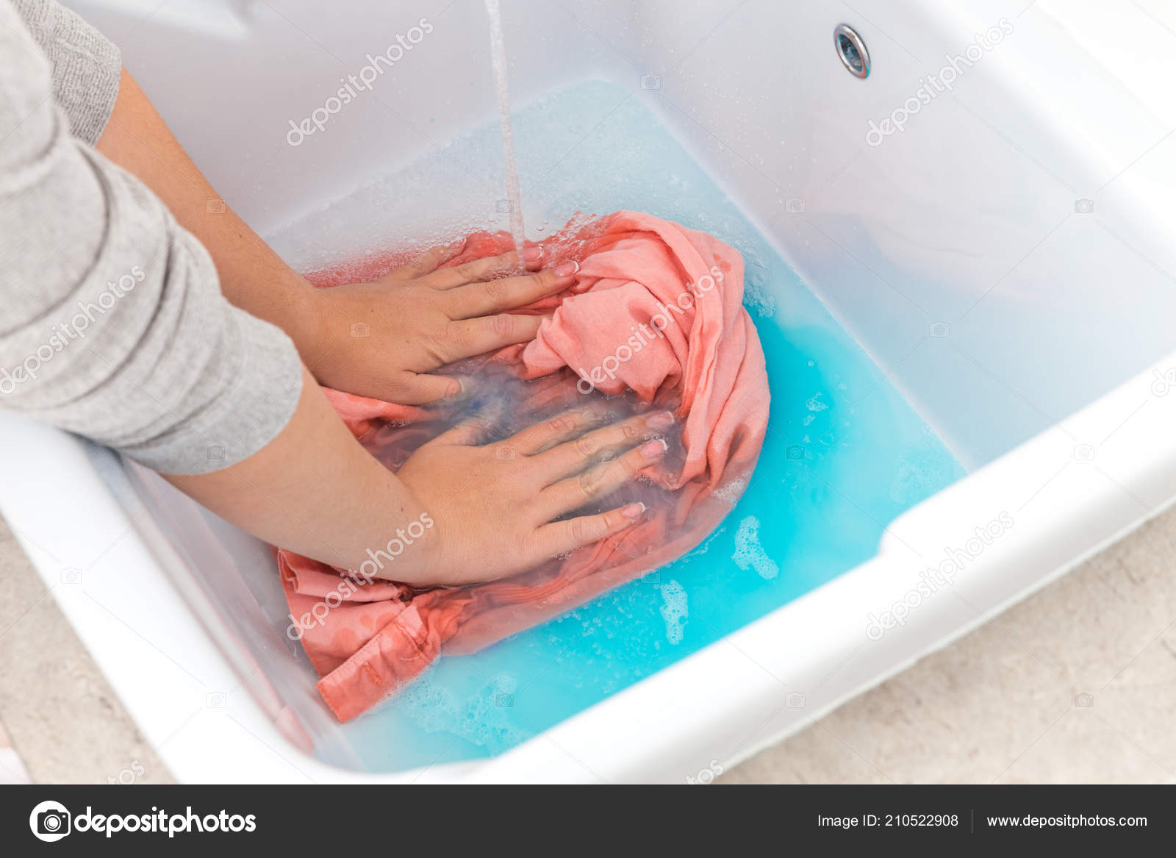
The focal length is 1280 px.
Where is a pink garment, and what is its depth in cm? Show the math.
Location: (581, 342)
Edge pixels: (323, 695), (740, 258)
Size in pixels = √((740 - 323)² + (695 - 258)²) = 604 px
Physical size ≈ 37.0 cm
Depth = focal length × physical size / size in pixels = 1280 × 37.0 / 604 = 78.4 cm
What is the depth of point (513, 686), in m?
0.766
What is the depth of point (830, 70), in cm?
79.4
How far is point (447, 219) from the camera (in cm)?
93.1
